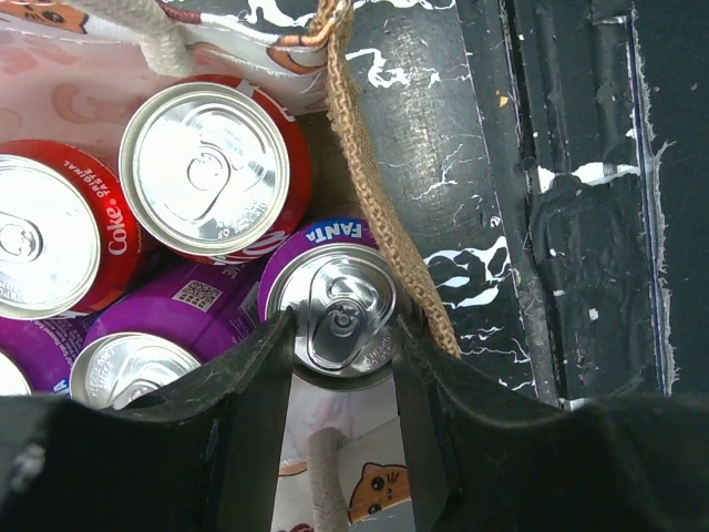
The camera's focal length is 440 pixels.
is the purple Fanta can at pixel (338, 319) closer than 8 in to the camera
Yes.
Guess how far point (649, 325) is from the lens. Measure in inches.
It's 11.0 in away.
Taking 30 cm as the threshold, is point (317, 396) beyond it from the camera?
No.
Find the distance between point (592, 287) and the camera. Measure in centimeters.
I'd say 27.4 cm.
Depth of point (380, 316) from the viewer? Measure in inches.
Estimated at 5.8 in.
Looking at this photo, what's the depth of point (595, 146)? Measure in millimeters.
That's 255 mm.
